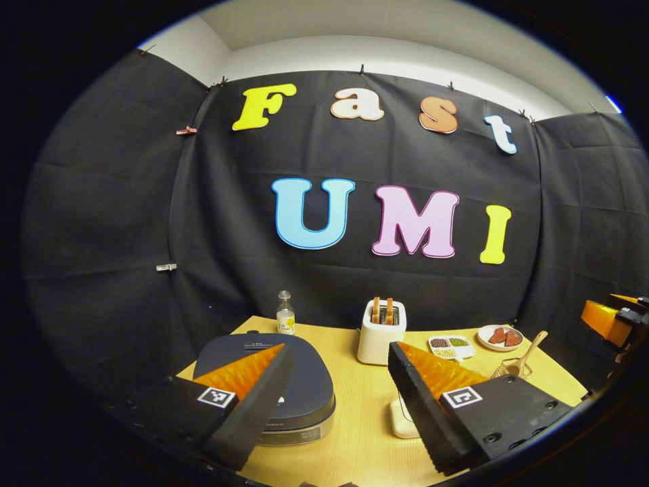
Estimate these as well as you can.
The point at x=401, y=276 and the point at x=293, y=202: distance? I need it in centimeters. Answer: 54.5 centimeters
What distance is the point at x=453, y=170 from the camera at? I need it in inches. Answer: 28.9 inches
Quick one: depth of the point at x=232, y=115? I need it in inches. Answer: 33.0 inches
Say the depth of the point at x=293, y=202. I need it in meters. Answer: 0.843 meters
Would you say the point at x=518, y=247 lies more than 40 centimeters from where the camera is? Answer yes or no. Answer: Yes
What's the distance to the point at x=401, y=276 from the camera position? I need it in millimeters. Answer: 798 millimeters
